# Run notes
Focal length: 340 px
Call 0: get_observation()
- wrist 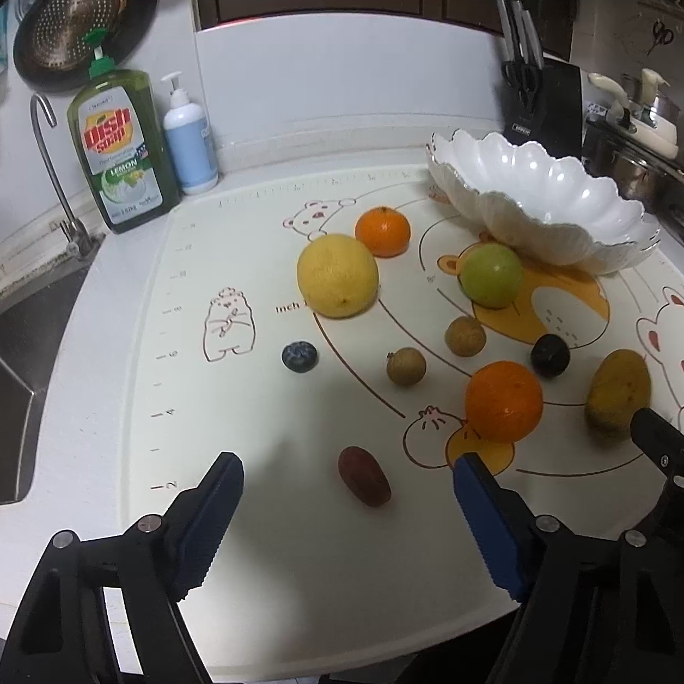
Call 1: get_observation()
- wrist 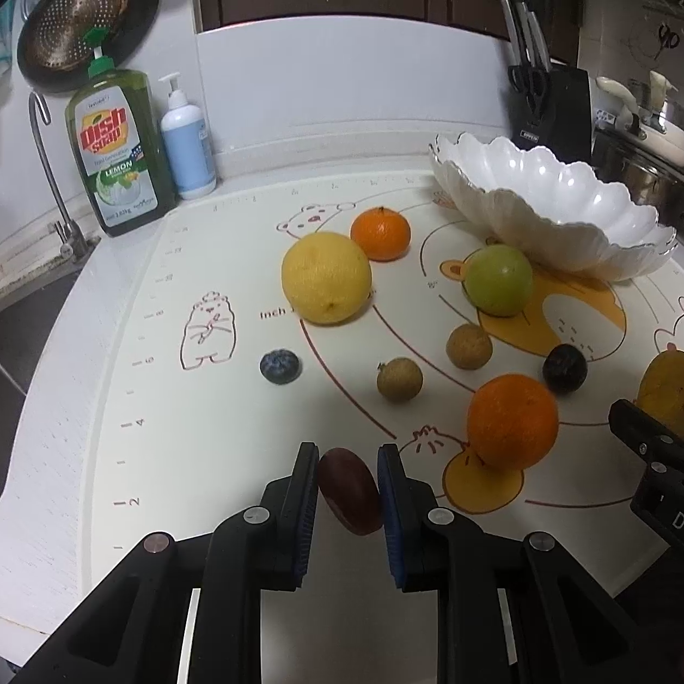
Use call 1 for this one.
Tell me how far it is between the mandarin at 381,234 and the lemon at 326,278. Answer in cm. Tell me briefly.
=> Approximately 8.7 cm.
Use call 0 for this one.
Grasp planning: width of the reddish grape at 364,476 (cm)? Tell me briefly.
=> Probably around 1.9 cm.
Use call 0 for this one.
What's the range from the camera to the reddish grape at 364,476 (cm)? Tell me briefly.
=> I'd say 15.5 cm.
